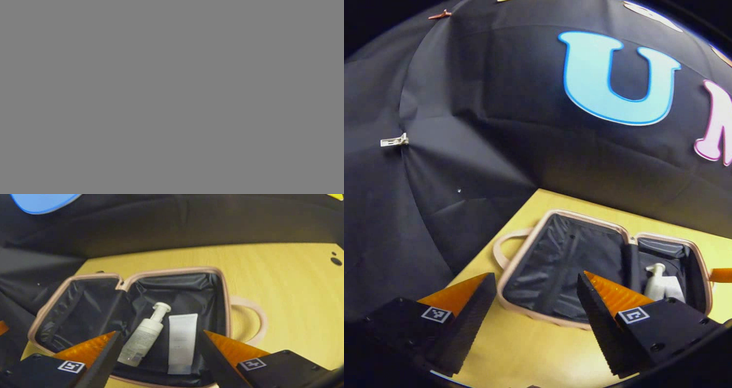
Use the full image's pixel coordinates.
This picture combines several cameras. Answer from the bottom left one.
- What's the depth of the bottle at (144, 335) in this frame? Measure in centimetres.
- 27.2 cm
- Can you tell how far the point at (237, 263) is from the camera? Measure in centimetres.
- 40.7 cm
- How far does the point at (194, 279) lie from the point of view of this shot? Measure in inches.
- 12.9 in
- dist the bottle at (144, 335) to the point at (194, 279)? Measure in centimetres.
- 16.3 cm
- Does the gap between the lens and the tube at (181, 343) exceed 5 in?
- Yes
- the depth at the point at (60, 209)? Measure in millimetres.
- 291 mm
